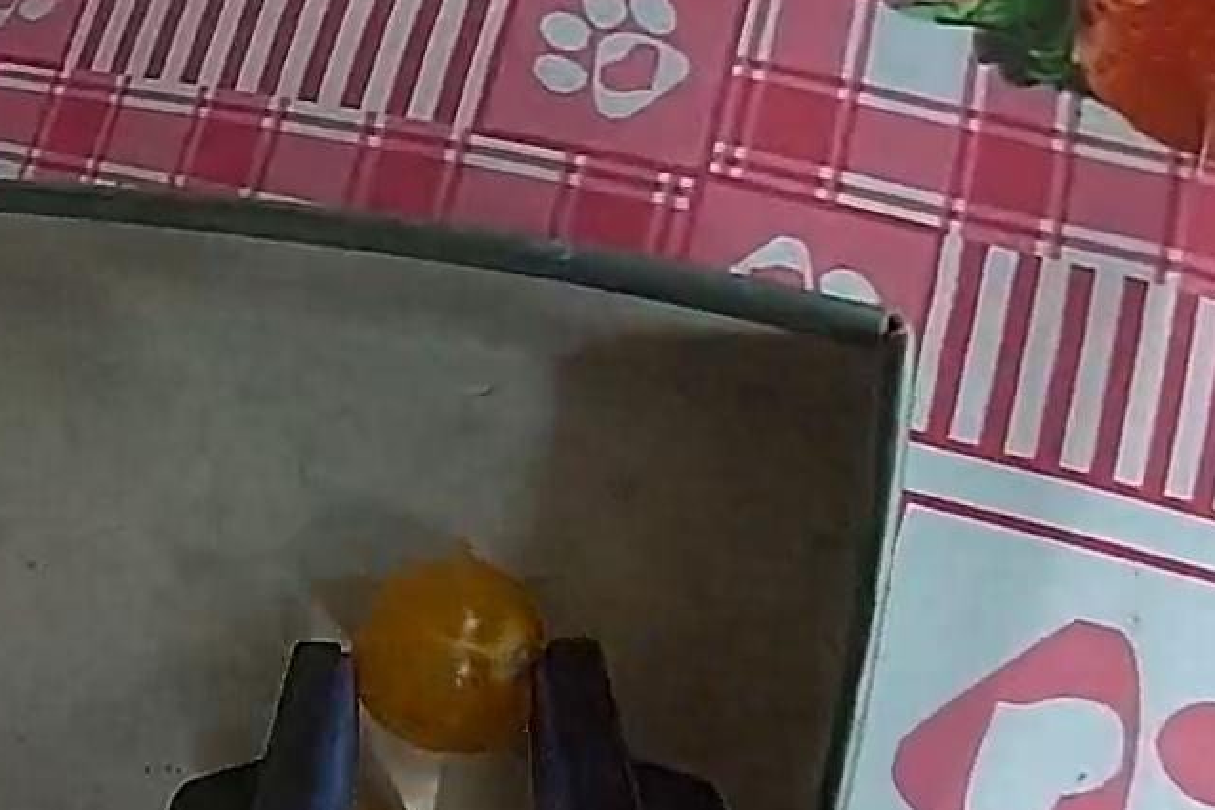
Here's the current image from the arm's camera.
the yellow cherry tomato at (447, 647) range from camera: 5 in.
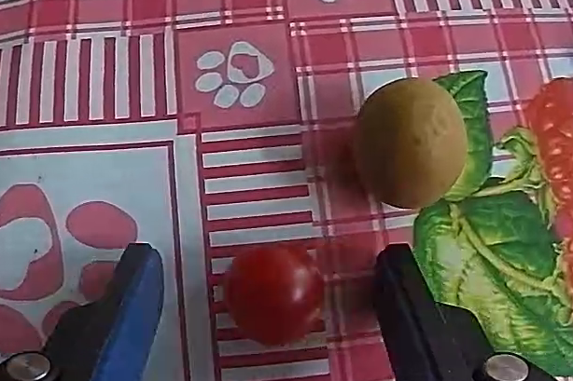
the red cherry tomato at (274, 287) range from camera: 4 in.
